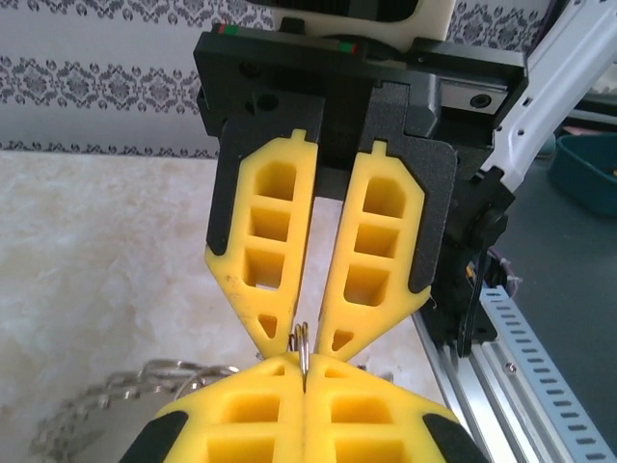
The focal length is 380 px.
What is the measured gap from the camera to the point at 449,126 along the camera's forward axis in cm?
12.7

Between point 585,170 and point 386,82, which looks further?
point 585,170

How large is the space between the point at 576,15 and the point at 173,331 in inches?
17.53

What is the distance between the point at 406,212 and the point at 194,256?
14.56 inches

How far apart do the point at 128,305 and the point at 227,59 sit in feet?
1.079

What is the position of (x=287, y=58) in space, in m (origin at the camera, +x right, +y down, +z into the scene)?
(-0.004, -0.049, 0.105)

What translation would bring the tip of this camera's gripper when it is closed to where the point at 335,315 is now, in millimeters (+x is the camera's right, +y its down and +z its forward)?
(8, -14, 3)

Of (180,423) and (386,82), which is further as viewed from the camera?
(386,82)

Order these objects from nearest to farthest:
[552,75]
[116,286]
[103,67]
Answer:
[552,75], [116,286], [103,67]

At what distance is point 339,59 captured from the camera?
0.347 feet

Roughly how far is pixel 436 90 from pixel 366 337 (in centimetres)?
6.9

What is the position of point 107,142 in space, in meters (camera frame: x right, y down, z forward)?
(-0.328, -0.156, 0.635)

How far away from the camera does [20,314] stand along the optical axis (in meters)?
0.351

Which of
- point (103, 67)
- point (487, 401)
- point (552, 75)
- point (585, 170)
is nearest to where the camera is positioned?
point (552, 75)

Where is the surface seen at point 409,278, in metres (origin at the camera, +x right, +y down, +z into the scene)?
(0.027, 0.011, 0.097)

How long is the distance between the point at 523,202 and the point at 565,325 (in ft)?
0.810

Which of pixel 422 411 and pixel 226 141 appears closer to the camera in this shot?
pixel 422 411

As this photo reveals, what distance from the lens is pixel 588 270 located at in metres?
0.497

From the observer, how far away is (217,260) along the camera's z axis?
99 millimetres

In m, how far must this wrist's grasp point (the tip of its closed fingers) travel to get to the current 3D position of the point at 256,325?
0.017

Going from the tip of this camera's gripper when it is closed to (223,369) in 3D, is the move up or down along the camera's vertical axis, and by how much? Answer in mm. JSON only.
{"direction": "down", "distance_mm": 84}

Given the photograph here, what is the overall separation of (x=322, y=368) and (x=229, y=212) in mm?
46

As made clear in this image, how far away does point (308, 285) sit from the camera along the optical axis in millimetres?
421

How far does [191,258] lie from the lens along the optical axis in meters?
0.431

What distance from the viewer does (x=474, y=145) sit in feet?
0.411

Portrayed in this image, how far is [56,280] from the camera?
385 millimetres

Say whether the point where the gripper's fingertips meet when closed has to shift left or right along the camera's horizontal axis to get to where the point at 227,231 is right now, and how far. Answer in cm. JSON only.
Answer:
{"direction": "left", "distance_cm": 2.1}
